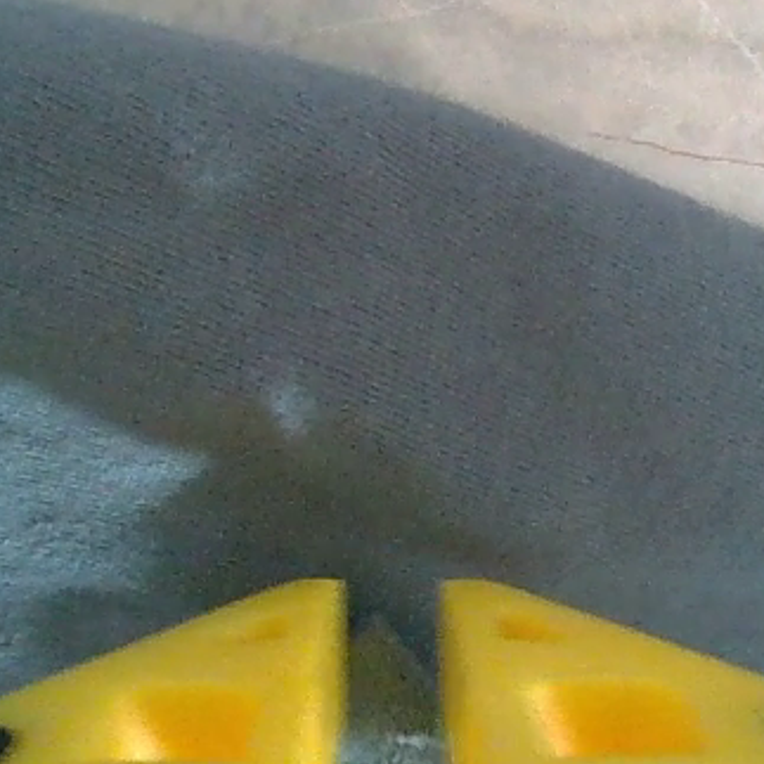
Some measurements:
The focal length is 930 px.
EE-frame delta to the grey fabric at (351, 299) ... 0.2 inches to the left / 1.3 inches up / 0.4 inches forward
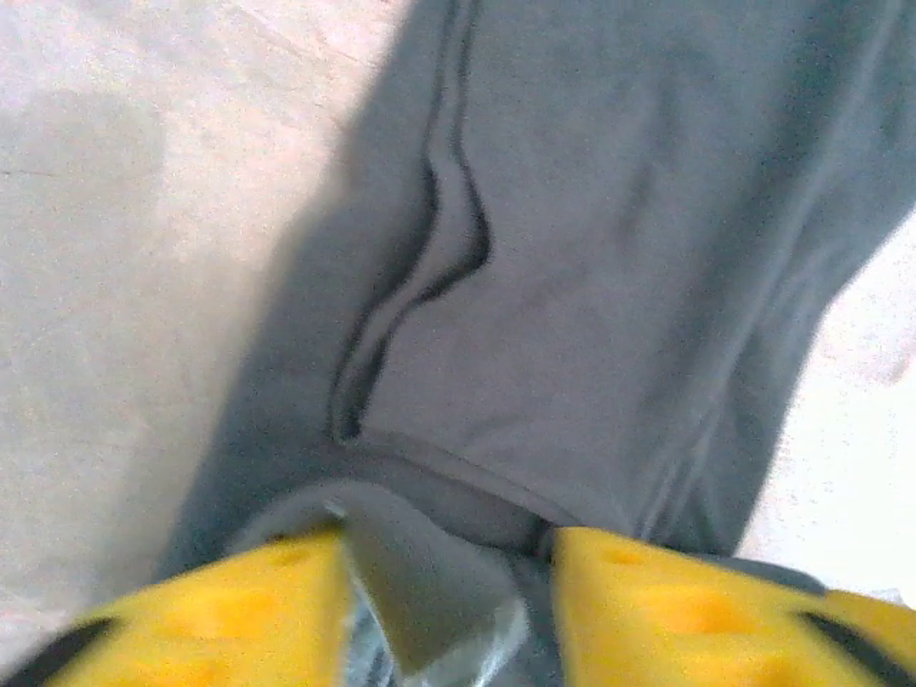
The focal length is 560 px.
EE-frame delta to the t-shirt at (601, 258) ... 2.0 inches to the right / 0.7 inches up / 4.4 inches forward
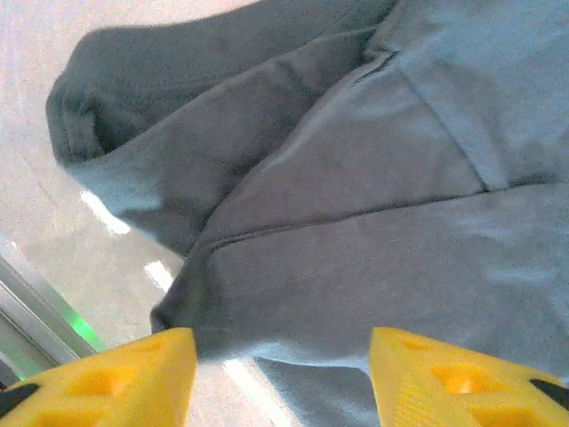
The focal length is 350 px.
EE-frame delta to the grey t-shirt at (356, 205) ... 1.3 inches to the right / 0.3 inches up / 3.0 inches forward
